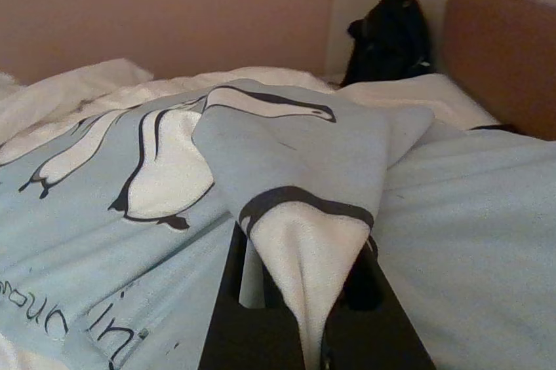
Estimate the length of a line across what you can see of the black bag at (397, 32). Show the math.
Physical size ≈ 30.0 cm
Endpoints: (353, 37), (427, 29)
Apparent size = sqrt((427 - 353)^2 + (37 - 29)^2) = 74 px
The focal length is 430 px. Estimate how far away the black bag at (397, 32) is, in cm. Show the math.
Depth = focal length * physical size / apparent size = 430 * 30.0 / 74 = 174.3 cm
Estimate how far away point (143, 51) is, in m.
2.128
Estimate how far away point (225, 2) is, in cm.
200.9
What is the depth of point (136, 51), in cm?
212.3
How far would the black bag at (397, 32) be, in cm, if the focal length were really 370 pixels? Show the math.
Depth = focal length * physical size / apparent size = 370 * 30.0 / 74 = 150.0 cm
